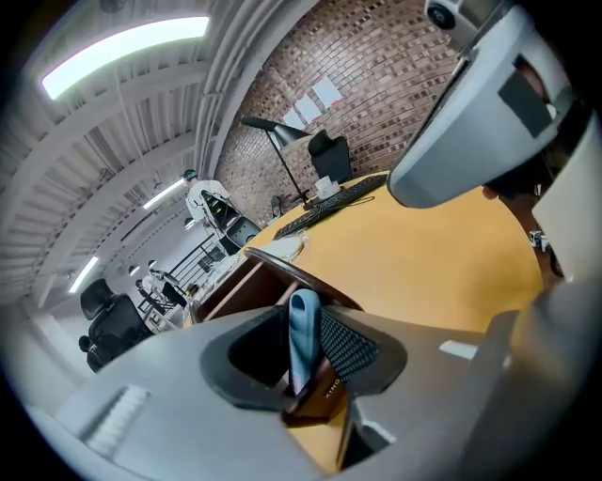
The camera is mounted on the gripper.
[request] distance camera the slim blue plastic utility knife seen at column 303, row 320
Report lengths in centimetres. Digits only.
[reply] 9.8
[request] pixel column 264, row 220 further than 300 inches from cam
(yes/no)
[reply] No.
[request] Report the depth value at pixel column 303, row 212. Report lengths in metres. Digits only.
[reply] 0.678
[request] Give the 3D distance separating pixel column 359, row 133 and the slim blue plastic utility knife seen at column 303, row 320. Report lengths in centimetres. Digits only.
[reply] 170.4
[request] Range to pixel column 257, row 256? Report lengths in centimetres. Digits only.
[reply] 15.7
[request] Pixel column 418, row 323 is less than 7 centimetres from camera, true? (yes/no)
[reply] No.
